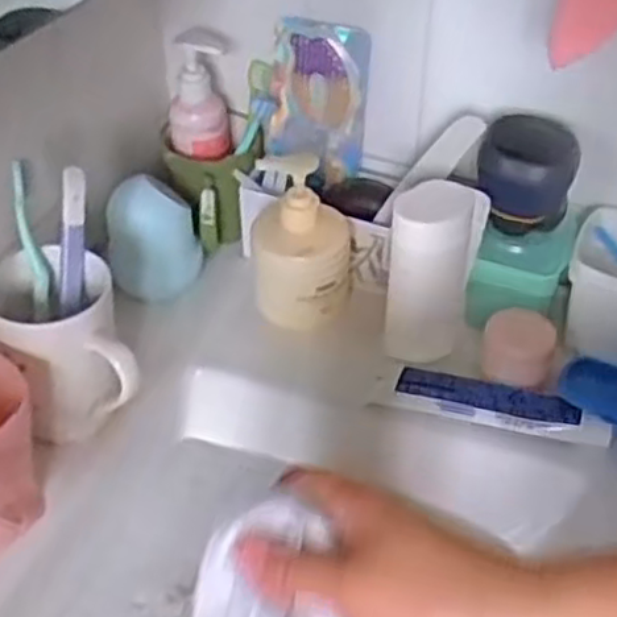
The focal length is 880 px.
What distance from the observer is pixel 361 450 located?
658 mm

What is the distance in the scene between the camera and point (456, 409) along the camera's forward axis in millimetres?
641

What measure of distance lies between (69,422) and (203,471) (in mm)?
105

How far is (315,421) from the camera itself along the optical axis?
66.5 cm

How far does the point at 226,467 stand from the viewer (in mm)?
684

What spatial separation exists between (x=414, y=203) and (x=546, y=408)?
0.584 ft

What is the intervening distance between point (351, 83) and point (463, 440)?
0.998 ft

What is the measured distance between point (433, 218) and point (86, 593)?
13.78 inches

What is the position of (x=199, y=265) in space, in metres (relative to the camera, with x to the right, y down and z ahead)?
(-0.086, -0.036, 0.730)

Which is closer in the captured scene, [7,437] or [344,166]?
[7,437]

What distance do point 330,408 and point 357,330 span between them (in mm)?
116

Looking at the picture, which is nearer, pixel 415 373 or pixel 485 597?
pixel 485 597

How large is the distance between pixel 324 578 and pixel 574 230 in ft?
1.43

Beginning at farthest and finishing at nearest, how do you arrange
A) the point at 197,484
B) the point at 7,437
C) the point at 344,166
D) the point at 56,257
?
the point at 344,166, the point at 197,484, the point at 56,257, the point at 7,437

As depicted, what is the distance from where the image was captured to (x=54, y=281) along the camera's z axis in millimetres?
613

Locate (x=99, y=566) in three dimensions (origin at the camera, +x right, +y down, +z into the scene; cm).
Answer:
(-14.2, 17.9, 64.6)

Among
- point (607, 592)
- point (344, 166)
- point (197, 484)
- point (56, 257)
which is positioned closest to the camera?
point (607, 592)

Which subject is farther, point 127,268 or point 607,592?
point 127,268

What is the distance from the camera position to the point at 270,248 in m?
0.66

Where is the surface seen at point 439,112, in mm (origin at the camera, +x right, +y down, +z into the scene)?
(114, -169, 740)

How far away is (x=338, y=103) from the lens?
2.401 feet

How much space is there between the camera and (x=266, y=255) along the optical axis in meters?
0.66

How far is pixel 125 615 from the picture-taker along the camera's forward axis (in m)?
0.62
